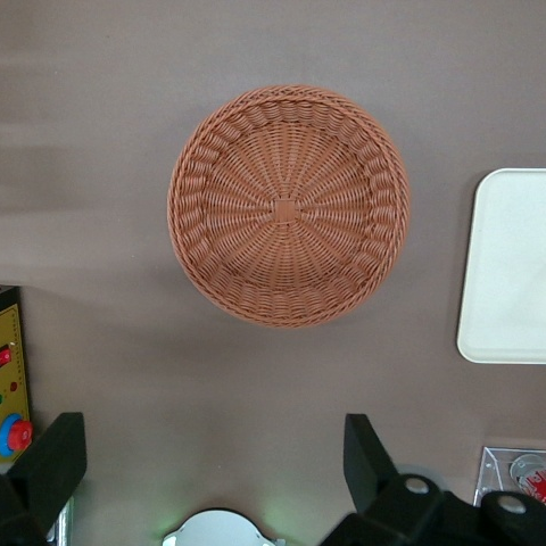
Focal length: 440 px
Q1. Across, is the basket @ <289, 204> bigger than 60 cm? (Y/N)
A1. N

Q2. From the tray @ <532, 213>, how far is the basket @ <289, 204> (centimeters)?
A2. My estimate is 31.7 cm.

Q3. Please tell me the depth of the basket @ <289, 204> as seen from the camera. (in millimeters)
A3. It's roughly 574 mm from the lens.

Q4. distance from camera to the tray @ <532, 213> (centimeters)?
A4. The depth is 57.0 cm.

